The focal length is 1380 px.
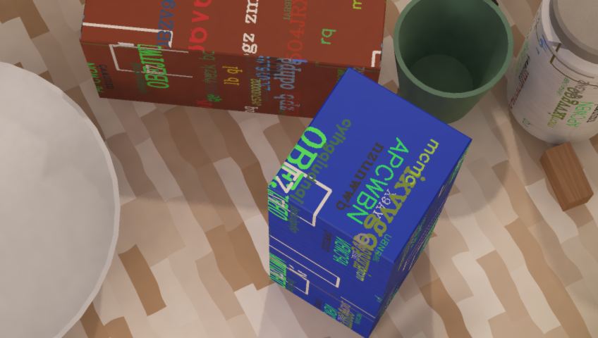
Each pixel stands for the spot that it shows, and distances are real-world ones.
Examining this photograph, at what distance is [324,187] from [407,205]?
0.039 m

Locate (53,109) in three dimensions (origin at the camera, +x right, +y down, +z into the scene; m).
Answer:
(-0.145, -0.035, 0.817)

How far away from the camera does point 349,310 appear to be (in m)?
0.770

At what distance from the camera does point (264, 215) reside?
835 millimetres

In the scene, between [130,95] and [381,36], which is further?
[130,95]

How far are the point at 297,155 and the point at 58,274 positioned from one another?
0.760 ft

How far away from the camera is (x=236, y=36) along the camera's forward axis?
2.519 feet

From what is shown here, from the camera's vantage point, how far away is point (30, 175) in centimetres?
83.5

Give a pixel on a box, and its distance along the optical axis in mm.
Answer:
[359,200], 635 mm

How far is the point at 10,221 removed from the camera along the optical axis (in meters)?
0.827

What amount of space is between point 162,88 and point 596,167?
10.63 inches

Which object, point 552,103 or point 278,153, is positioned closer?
point 552,103

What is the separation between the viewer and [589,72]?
733 mm

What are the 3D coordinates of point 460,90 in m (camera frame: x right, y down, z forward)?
(0.101, -0.049, 0.857)

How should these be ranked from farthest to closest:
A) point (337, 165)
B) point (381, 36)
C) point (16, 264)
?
point (16, 264), point (381, 36), point (337, 165)

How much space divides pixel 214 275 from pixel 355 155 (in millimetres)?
210

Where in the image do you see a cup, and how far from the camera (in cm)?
(450, 54), 86.1 cm

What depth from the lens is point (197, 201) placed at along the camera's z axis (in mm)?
837

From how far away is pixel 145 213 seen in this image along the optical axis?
834mm
